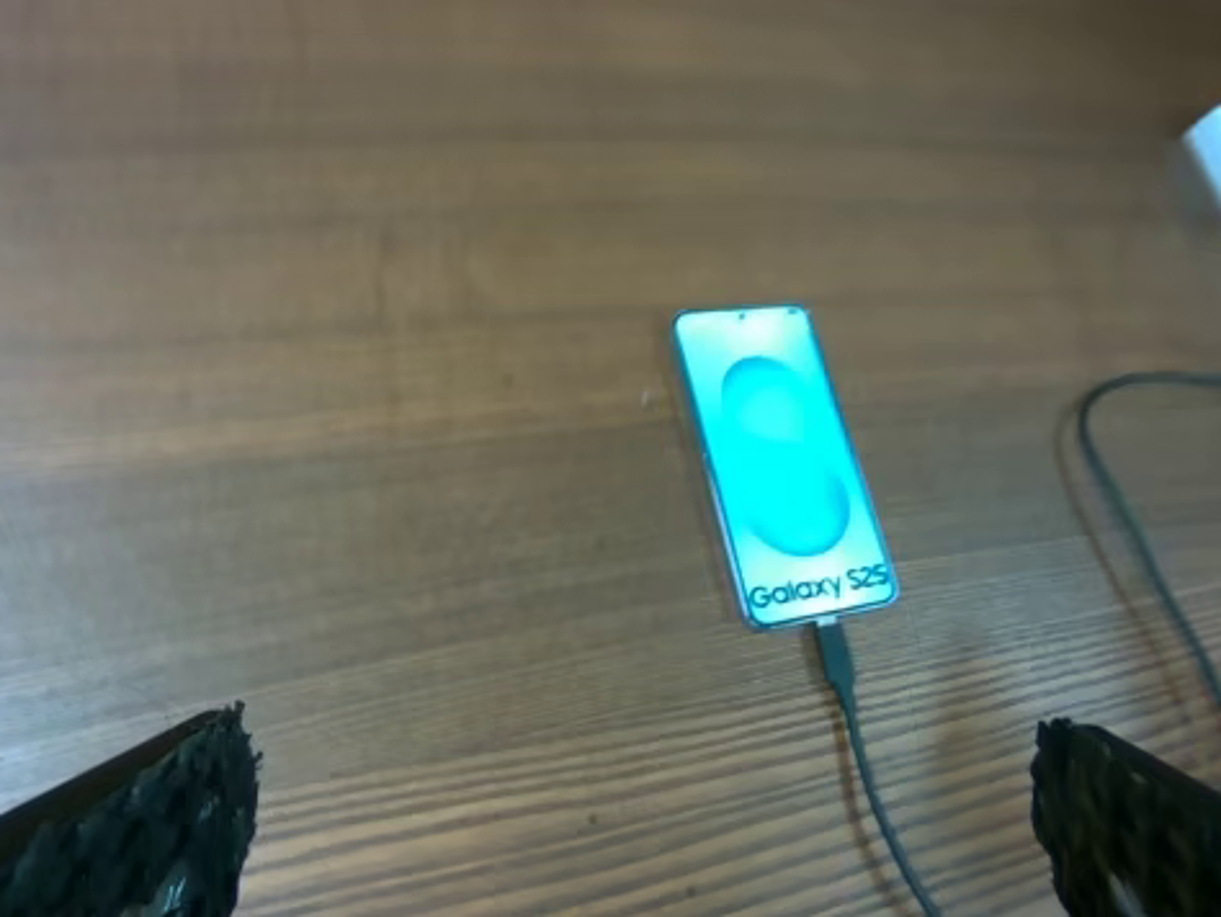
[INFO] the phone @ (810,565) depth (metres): 0.348
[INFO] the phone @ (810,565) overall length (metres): 0.146
